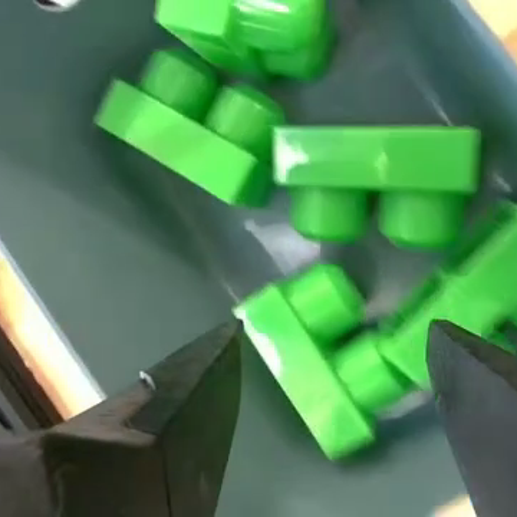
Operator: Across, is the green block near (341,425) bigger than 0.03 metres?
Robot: No.
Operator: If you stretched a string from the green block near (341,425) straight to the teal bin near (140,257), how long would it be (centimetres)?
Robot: Around 10.1 centimetres.
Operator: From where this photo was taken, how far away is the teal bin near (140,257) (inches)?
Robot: Around 7.3 inches.
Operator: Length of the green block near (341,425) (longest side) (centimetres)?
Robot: Around 6.6 centimetres.
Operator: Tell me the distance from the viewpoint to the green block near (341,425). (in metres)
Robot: Around 0.165 metres.
